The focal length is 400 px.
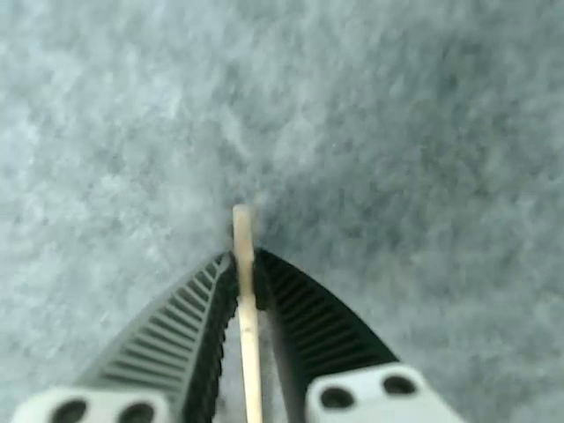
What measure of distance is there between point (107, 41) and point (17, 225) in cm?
5.8

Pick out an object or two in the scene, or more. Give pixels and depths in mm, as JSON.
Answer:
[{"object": "grey carpet", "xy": [424, 132], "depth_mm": 101}]

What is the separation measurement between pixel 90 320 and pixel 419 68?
0.121 meters

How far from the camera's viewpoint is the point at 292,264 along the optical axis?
11.4 cm

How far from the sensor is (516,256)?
0.123 metres

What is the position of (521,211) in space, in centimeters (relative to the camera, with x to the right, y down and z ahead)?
(6.9, 0.0, 11.4)

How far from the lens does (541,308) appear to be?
134mm

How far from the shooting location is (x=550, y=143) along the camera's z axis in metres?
0.104

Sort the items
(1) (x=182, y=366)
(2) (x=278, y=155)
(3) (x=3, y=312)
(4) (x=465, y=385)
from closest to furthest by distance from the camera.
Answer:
1. (1) (x=182, y=366)
2. (2) (x=278, y=155)
3. (3) (x=3, y=312)
4. (4) (x=465, y=385)

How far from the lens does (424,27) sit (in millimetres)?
89

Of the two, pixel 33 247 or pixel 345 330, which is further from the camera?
pixel 33 247

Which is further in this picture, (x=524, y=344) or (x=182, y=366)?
(x=524, y=344)

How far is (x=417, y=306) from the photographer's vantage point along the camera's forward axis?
0.433 ft

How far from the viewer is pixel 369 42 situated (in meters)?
0.090

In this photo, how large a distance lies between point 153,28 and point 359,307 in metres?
0.100

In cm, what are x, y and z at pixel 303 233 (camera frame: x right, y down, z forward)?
(0.6, 0.6, 11.6)

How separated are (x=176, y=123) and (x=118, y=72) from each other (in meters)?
0.017

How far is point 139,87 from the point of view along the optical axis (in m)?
0.094
